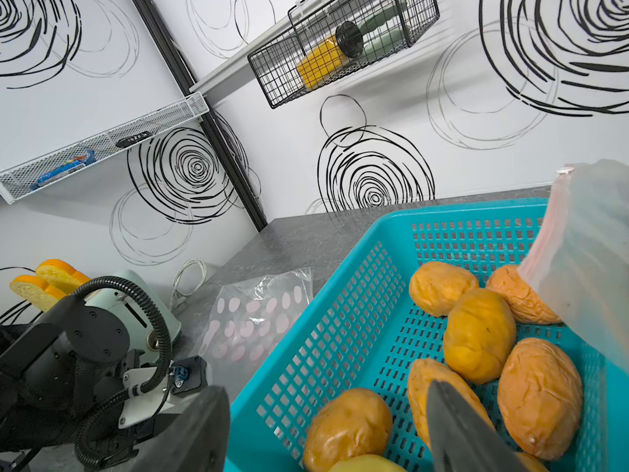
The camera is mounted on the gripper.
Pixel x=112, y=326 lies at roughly 12 in from the camera.
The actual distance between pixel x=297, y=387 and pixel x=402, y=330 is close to 6 in.
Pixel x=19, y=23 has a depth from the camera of 25 in.
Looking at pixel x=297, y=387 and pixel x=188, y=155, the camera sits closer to pixel x=297, y=387.
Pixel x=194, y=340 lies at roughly 24 in from the camera.
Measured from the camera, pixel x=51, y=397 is 11 in away.
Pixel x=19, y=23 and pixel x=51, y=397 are 29 in apart.
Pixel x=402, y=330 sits 16 in from the camera.
